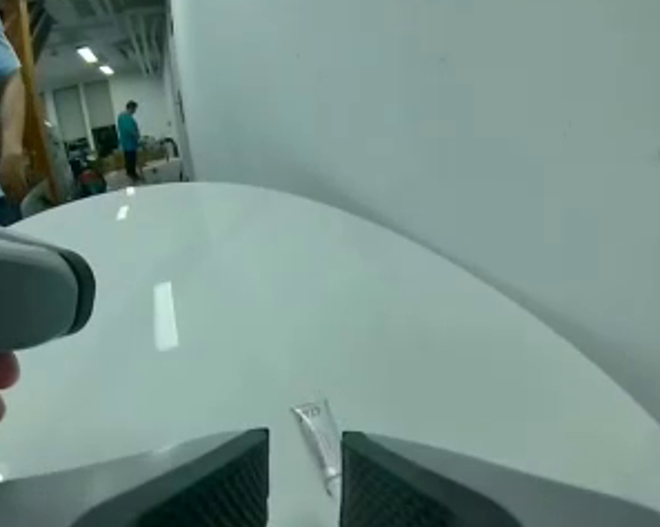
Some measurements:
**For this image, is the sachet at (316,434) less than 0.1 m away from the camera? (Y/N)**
N

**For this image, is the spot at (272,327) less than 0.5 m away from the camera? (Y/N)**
Y

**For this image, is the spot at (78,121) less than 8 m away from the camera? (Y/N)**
Y

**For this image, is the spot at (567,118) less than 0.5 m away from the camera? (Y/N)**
Y

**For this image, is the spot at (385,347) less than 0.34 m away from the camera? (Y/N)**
Y

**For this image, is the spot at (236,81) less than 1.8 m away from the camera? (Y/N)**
Y

